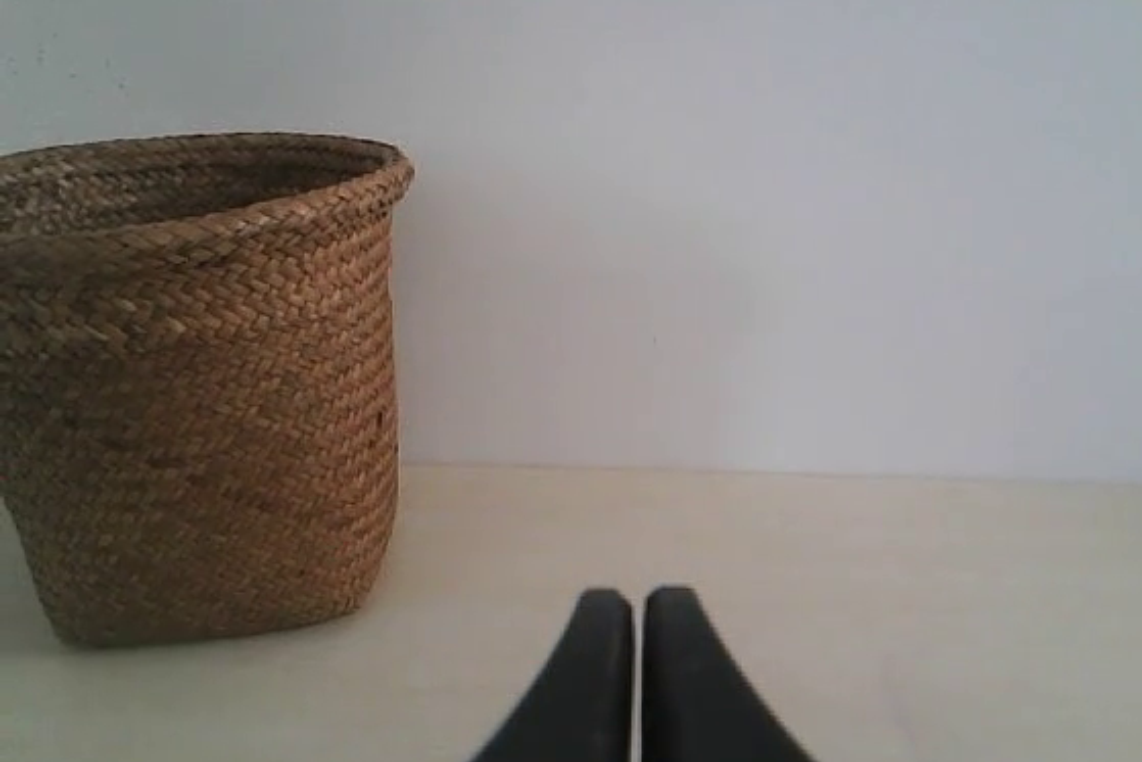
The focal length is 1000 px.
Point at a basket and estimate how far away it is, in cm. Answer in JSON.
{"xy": [205, 432], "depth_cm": 47.0}
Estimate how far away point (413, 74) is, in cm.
61.2
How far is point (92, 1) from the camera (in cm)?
60.1
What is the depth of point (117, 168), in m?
0.61
